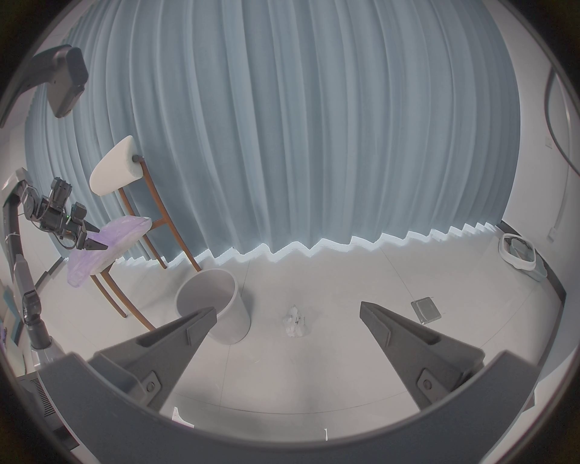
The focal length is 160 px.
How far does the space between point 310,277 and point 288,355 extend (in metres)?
0.377

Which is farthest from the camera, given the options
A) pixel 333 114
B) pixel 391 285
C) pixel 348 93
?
pixel 391 285

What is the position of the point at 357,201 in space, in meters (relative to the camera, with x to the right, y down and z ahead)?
(0.356, -0.155, 0.763)

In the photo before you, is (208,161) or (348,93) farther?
(208,161)

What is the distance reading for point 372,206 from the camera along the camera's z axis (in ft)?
2.573

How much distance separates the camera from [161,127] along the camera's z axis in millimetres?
549

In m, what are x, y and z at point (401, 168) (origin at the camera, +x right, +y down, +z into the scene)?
(0.584, -0.325, 0.662)

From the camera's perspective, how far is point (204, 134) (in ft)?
1.766

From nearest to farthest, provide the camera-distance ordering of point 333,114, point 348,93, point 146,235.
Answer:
point 348,93, point 333,114, point 146,235

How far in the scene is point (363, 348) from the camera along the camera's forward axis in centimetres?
44.3

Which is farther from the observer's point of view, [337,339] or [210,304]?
[210,304]

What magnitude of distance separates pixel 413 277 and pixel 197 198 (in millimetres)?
1184

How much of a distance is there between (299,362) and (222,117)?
3.228ft

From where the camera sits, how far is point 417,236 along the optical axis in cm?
92.6

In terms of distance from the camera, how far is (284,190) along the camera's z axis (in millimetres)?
782

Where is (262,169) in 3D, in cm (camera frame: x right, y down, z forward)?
(-10.7, -26.3, 63.5)

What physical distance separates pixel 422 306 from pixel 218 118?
119.5 centimetres

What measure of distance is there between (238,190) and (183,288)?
50.4 cm

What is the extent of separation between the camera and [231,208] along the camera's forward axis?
2.464ft

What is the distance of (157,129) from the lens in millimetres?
543

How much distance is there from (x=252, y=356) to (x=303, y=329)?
0.690ft

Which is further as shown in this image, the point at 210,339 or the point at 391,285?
the point at 391,285

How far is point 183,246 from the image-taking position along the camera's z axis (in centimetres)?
73.8
